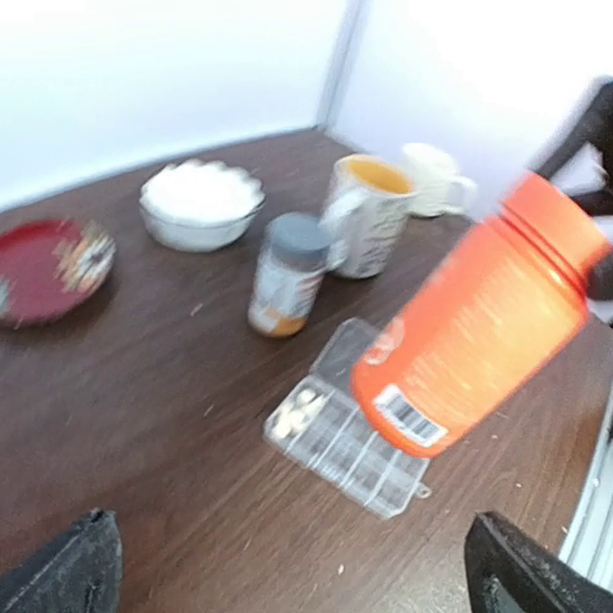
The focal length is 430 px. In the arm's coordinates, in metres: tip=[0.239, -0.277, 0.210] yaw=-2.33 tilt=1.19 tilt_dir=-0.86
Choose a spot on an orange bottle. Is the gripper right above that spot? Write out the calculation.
Orange bottle: pixel (503, 303)
Spot straight below the gripper: (220, 605)
Error right in the picture ≈ 0.062 m
Error up in the picture ≈ 0.066 m
Picture right, in the arm's axes = (cos(yaw), sin(yaw)) = (cos(-2.33), sin(-2.33)) = (-0.688, -0.725)
Picture up, in the arm's axes = (-sin(yaw), cos(yaw)) = (0.725, -0.688)
Move = error right × picture right + error up × picture up = 0.062 × (-0.688, -0.725) + 0.066 × (0.725, -0.688) = (0.005, -0.090) m
New position = tip + move = (0.239, -0.277) + (0.005, -0.090) = (0.244, -0.367) m
Length of the move = √(0.005² + (-0.090)²) = 0.090 m
Lined up (within 0.02 m)? 0.090 ≥ 0.02, so no
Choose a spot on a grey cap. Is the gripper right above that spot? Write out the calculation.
Grey cap: pixel (299, 242)
Spot straight below the gripper: (220, 605)
Error right in the picture ≈ 0.028 m
Error up in the picture ≈ 0.253 m
Picture right, in the arm's axes = (cos(yaw), sin(yaw)) = (cos(-2.33), sin(-2.33)) = (-0.688, -0.725)
Picture up, in the arm's axes = (-sin(yaw), cos(yaw)) = (0.725, -0.688)
Move = error right × picture right + error up × picture up = 0.028 × (-0.688, -0.725) + 0.253 × (0.725, -0.688) = (0.164, -0.194) m
New position = tip + move = (0.239, -0.277) + (0.164, -0.194) = (0.403, -0.471) m
Length of the move = √(0.164² + (-0.194)²) = 0.254 m
Lined up (within 0.02 m)? 0.254 ≥ 0.02, so no
